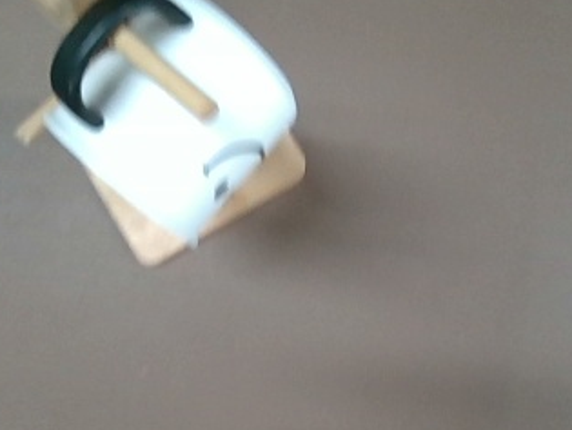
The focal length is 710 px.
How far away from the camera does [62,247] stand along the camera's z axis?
60.1 cm

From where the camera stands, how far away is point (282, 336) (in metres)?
0.588

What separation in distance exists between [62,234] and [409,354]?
0.311 m

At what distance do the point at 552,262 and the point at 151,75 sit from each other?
428 mm

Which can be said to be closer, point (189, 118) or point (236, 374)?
point (189, 118)

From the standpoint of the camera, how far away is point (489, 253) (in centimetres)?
59.3

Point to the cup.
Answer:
(175, 97)

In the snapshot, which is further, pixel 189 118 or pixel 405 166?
pixel 405 166

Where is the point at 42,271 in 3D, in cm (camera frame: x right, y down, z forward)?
(-20.6, 4.9, 59.9)

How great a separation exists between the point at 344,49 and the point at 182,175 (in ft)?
1.094

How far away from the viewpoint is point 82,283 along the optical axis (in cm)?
59.7

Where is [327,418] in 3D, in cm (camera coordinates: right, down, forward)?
(3.5, 17.2, 58.0)

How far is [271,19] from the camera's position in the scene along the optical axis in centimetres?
61.8

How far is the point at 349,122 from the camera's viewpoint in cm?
60.7

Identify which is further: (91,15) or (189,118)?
(189,118)

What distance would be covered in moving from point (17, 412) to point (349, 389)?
0.930 feet

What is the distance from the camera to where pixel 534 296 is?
0.588 metres

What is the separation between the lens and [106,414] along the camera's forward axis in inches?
22.98
